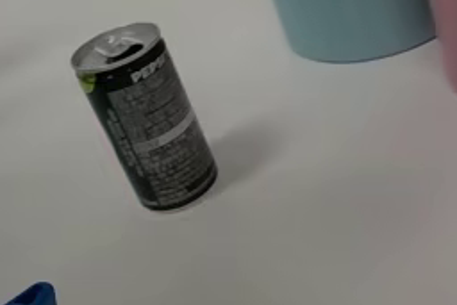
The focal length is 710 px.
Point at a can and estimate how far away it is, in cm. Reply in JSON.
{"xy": [134, 86], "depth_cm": 37.7}
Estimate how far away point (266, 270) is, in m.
0.362
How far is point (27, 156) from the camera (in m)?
0.532
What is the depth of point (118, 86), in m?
0.375
